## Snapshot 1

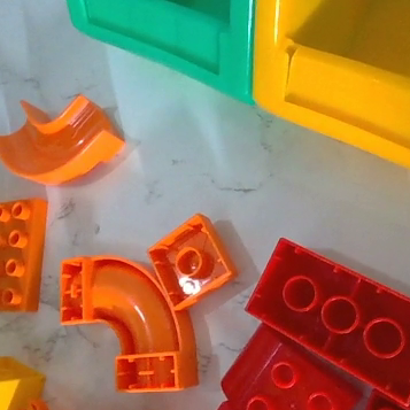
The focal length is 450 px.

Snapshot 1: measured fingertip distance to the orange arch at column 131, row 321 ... 120 mm
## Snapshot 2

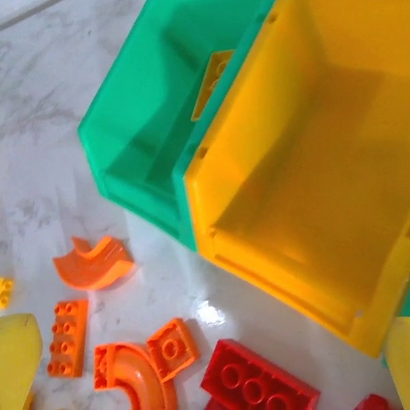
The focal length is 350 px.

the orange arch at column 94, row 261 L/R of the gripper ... Left
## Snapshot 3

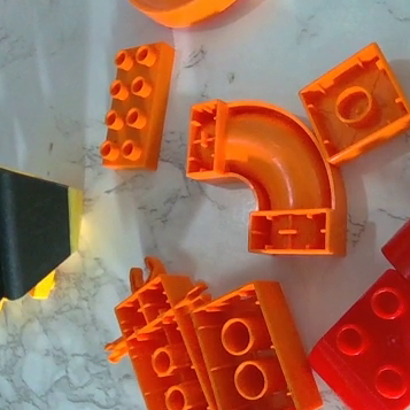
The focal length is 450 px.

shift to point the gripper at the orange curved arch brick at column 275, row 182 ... Right by 23 mm / up by 16 mm
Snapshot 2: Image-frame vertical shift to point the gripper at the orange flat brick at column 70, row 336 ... Down
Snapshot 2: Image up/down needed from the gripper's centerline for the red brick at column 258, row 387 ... Down
